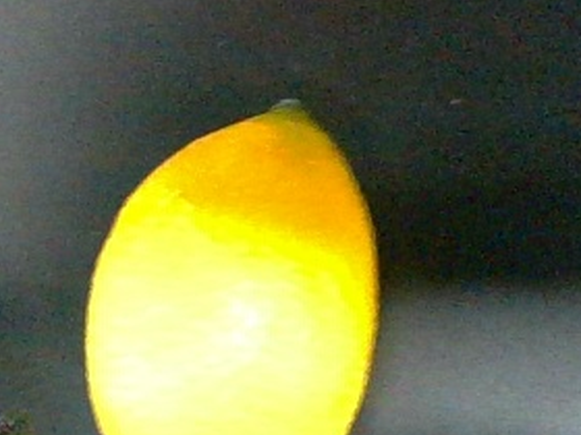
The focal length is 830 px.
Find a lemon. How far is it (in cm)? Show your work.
Location: (233, 303)
Endpoints: (90, 393), (374, 252)
Size in pixels = sqrt((374 - 90)^2 + (393 - 252)^2) = 317 px
Real size: about 6.5 cm
Distance from the camera = focal length * real size / size in pixels = 830 * 6.5 / 317 = 17.0 cm
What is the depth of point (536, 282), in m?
0.20
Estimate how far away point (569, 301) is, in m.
0.19
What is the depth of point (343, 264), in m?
0.17
